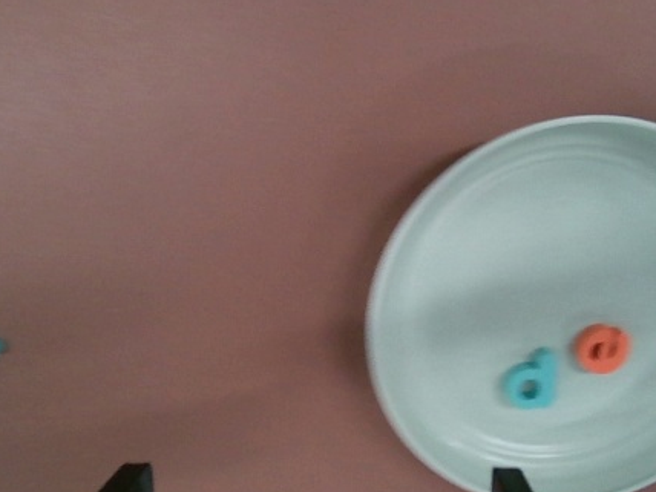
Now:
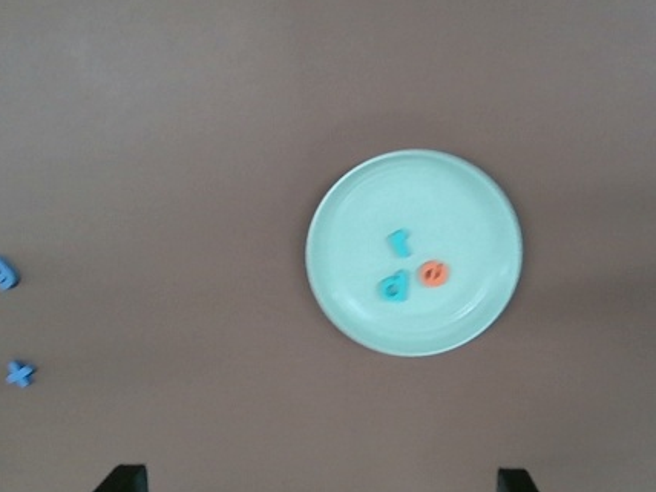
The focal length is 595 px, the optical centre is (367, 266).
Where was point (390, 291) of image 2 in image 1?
[523, 392]
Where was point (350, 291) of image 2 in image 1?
[449, 396]
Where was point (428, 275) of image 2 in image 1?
[595, 352]
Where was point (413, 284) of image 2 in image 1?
[564, 371]
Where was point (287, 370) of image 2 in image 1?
out of view
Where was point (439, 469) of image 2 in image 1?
out of view
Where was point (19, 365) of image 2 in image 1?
out of view
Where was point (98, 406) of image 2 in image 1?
out of view
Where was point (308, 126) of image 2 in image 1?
[354, 84]
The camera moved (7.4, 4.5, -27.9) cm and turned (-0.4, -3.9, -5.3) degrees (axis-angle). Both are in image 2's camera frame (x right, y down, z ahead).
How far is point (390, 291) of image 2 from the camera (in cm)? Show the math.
Same point in image 1: (523, 392)
Lens distortion: small
Corrected for the turn = (523, 392) rotated by (0.4, 3.9, 5.3) degrees = (554, 406)
Shift in x = 554 - 390 = 164 px
Pixels from centre = 554 - 367 = 187 px
Depth = (focal length * move right - pixels from centre * move ahead) / shift = (595 * 7.4 - 187 * (-27.9)) / 164 = (4403 - (-5217.3)) / 164 = 9620.3 / 164 = 58.7 cm
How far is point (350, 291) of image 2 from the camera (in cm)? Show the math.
Same point in image 1: (449, 396)
Lens distortion: small
Corrected for the turn = (449, 396) rotated by (0.4, 3.9, 5.3) degrees = (478, 402)
Shift in x = 478 - 350 = 128 px
Pixels from centre = 478 - 367 = 111 px
Depth = (focal length * move right - pixels from centre * move ahead) / shift = (595 * 7.4 - 111 * (-27.9)) / 128 = (4403 - (-3096.9)) / 128 = 7499.9 / 128 = 58.6 cm
